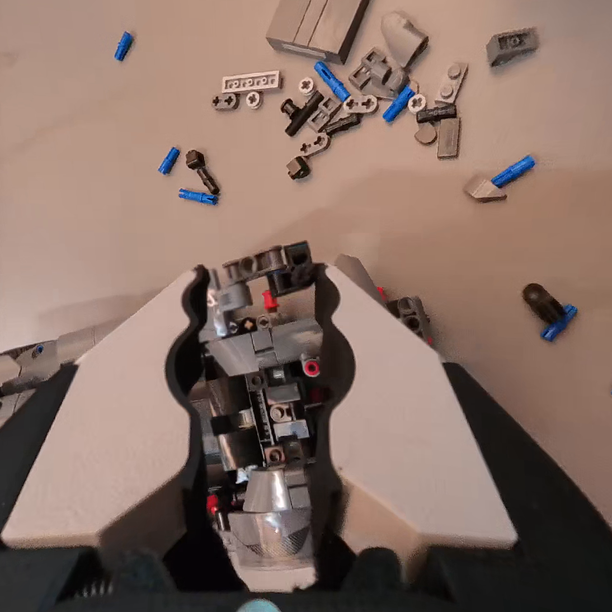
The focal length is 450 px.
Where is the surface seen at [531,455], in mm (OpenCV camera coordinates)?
(36, 25, 77)

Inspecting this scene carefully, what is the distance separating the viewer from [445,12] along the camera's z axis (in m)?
0.202

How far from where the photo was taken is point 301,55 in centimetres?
22.5

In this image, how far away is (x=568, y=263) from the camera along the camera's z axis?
0.189 m

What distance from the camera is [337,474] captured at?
0.071 m

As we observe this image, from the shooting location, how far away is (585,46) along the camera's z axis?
7.32 inches

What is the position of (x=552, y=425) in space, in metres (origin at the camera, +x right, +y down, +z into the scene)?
(0.097, 0.048, 0.191)

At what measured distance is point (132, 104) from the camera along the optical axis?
10.28 inches

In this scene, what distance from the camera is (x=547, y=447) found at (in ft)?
0.629

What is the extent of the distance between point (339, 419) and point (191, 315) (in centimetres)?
4.6

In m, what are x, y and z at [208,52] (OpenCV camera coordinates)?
(-0.054, -0.137, 0.242)

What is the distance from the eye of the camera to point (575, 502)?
7.0cm

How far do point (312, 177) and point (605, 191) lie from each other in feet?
0.388

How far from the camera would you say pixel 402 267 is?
0.689 ft
